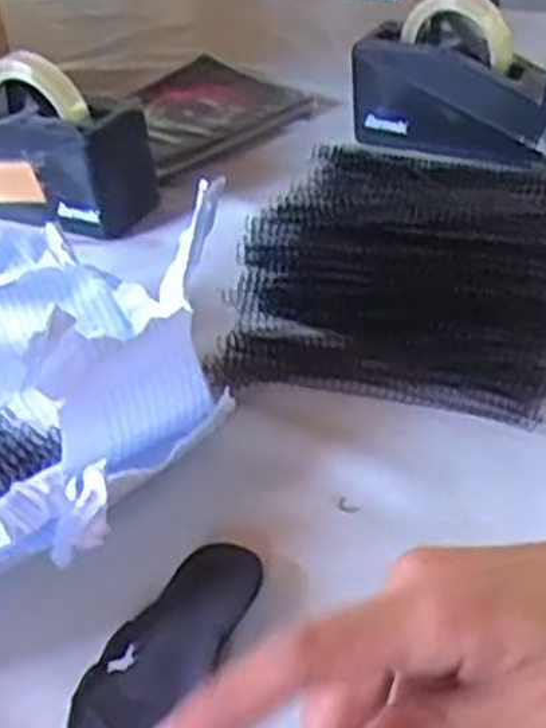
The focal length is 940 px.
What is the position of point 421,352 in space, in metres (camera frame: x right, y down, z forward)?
(0.094, -0.007, 0.594)

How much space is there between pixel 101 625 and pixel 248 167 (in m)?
0.534

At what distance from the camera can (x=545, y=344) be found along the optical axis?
586 millimetres

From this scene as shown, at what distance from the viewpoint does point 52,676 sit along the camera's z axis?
0.441 metres

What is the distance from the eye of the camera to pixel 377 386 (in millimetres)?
586

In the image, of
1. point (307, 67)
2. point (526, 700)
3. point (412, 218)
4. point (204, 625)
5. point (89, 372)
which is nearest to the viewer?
point (526, 700)

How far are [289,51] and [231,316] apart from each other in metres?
0.579

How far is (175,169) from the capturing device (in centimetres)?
84.2

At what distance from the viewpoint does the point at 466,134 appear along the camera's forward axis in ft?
2.705

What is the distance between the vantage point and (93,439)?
501 millimetres

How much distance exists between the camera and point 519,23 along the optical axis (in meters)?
1.102

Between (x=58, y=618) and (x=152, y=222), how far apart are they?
41.5 centimetres

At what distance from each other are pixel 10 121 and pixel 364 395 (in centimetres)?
38.8

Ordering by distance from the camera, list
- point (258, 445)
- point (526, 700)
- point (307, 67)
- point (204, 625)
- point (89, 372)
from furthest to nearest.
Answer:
point (307, 67)
point (258, 445)
point (89, 372)
point (204, 625)
point (526, 700)

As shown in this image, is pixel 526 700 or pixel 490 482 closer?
pixel 526 700

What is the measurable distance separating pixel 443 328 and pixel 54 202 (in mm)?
355

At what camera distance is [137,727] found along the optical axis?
403mm

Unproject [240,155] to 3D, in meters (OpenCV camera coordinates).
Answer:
(-0.029, -0.195, 0.917)

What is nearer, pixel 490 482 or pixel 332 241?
pixel 490 482

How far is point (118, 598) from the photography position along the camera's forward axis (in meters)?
0.475

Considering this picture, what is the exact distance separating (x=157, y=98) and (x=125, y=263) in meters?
0.233

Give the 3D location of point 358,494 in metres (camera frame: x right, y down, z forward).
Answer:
(0.048, 0.073, 0.515)

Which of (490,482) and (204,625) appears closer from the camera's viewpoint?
(204,625)
